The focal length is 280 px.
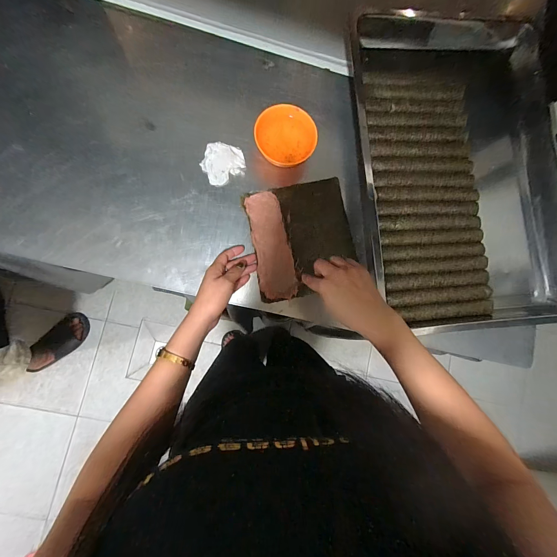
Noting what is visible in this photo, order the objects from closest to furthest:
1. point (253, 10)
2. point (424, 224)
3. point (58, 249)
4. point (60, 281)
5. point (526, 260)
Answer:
point (58, 249)
point (424, 224)
point (526, 260)
point (253, 10)
point (60, 281)

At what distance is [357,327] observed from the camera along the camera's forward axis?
353mm

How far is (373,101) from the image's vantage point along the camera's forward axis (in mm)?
521

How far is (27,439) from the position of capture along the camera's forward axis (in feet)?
3.935

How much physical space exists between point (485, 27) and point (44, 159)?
88.9cm

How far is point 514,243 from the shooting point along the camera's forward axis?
595mm

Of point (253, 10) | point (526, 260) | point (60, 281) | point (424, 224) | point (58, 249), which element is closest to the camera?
point (58, 249)

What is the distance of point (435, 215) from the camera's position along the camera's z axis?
515 millimetres

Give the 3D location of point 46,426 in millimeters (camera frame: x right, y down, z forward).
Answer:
(-1001, 639, 1220)

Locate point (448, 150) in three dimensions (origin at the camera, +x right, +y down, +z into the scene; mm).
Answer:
(324, -245, 539)

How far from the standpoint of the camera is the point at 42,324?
3.878ft

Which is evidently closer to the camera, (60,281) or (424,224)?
(424,224)

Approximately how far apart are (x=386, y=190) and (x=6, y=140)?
63.6cm

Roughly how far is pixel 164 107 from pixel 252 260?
314 millimetres

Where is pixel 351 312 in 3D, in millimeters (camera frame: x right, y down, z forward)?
(91, 43, 356)

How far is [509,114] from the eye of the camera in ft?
1.989

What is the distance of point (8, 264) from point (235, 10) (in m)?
0.854

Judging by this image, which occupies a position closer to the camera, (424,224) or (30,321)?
(424,224)

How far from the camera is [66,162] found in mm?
465

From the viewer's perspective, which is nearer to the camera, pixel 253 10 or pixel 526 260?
pixel 526 260

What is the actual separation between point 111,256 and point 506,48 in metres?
0.882

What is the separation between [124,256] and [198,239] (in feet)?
0.403

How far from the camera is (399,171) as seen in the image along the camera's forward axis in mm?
521
